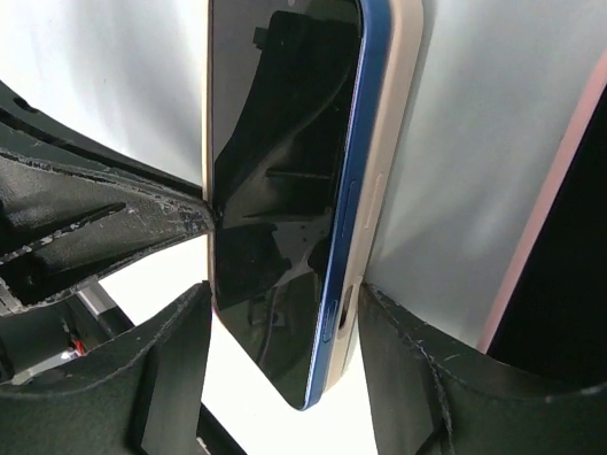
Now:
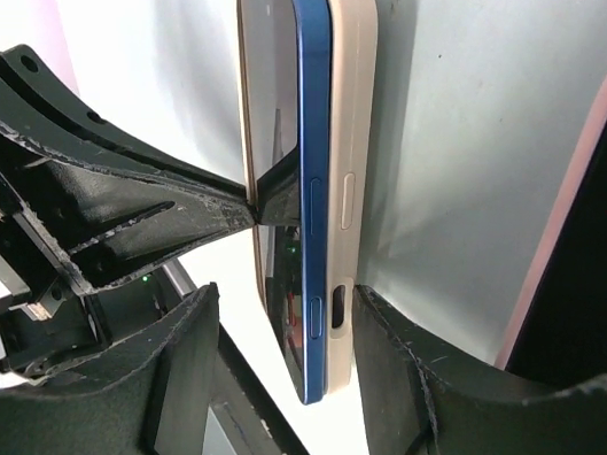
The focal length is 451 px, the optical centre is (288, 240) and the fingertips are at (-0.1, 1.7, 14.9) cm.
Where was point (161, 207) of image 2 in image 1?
[109, 209]
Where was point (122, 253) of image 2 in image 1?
[56, 264]
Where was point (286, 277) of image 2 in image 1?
[251, 283]
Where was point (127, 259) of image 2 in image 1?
[63, 270]
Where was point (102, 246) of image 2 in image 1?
[33, 256]
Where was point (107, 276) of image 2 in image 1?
[40, 291]
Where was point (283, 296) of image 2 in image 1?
[245, 303]
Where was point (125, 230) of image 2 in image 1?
[64, 236]
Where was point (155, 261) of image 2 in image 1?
[100, 271]
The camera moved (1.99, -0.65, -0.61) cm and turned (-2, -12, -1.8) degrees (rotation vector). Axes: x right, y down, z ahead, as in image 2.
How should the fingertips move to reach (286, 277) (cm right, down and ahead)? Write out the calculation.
Match in image 1: (251, 283)
Lens distortion: small
Corrected for the turn = (251, 283) rotated by (2, 12, 1.8) degrees = (345, 268)
Shift in x = 345 - 286 = 59 px
Pixels from centre = 345 - 288 = 57 px
Depth = (focal length * move right - pixels from centre * move ahead) / shift = (451 * 1.99 - 57 * (-0.61)) / 59 = (897.49 - (-34.77)) / 59 = 932.26 / 59 = 15.8 cm
Right of the camera = (x - centre x) * depth / focal length = (286 - 288) * 15.8 / 451 = -0.1 cm
Down from the camera = (y - centre y) * depth / focal length = (277 - 240) * 15.8 / 451 = 1.3 cm
Offset = (right, down, depth) - fingertips = (-0.1, 1.3, 15.8) - (-0.1, 1.7, 14.9) = (0.0, -0.4, 0.9) cm
Between the fingers? maybe
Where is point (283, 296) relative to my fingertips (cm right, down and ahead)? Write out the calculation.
Match in image 1: (245, 303)
Lens distortion: small
Corrected for the turn = (245, 303) rotated by (2, 12, 1.8) degrees = (338, 287)
Shift in x = 338 - 283 = 55 px
Pixels from centre = 338 - 288 = 50 px
Depth = (focal length * move right - pixels from centre * move ahead) / shift = (451 * 1.99 - 50 * (-0.61)) / 55 = (897.49 - (-30.5)) / 55 = 927.99 / 55 = 16.9 cm
Right of the camera = (x - centre x) * depth / focal length = (283 - 288) * 16.9 / 451 = -0.2 cm
Down from the camera = (y - centre y) * depth / focal length = (296 - 240) * 16.9 / 451 = 2.1 cm
Offset = (right, down, depth) - fingertips = (-0.2, 2.1, 16.9) - (-0.1, 1.7, 14.9) = (-0.1, 0.4, 2.0) cm
Between the fingers? maybe
